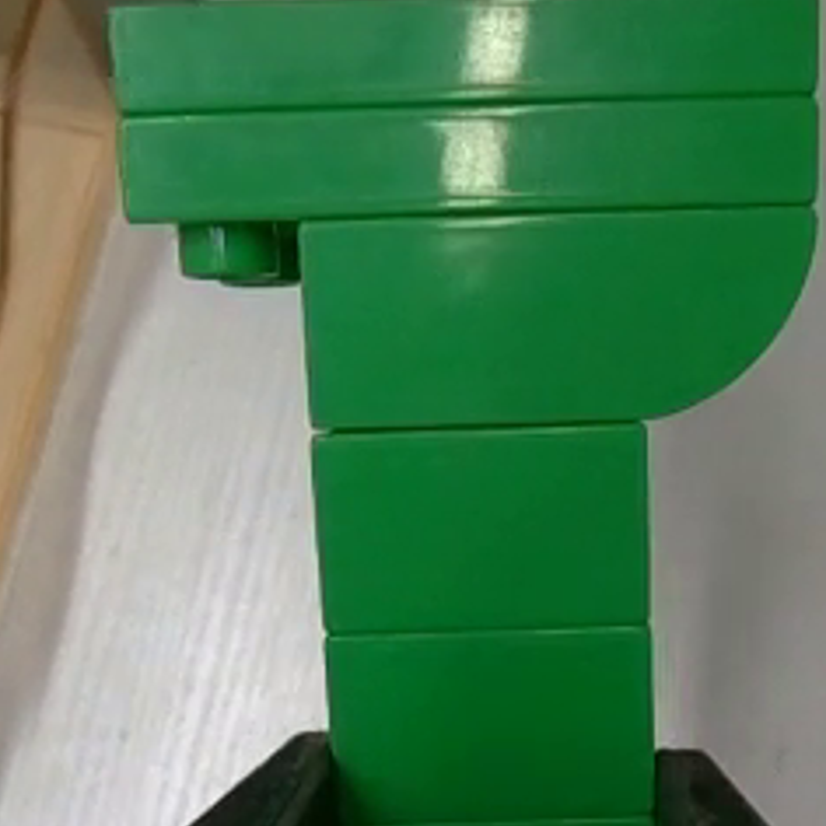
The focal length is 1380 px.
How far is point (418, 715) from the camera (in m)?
0.134
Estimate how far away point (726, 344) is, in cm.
12.7
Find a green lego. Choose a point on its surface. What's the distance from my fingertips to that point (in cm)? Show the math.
Where the fingertips would meet: at (501, 777), depth ≈ 14.9 cm
Green lego: at (533, 537), depth ≈ 13.1 cm
Ahead = object depth − fingertip depth = 13.1 − 14.9 = -1.8 cm
Right of the fingertips ≈ 0.4 cm
Down from the fingertips ≈ -2.5 cm
Distance = √(ahead² + right² + down²) = √((-1.8)² + 0.4² + (-2.5)²) = 3.1 cm
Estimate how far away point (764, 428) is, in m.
0.330
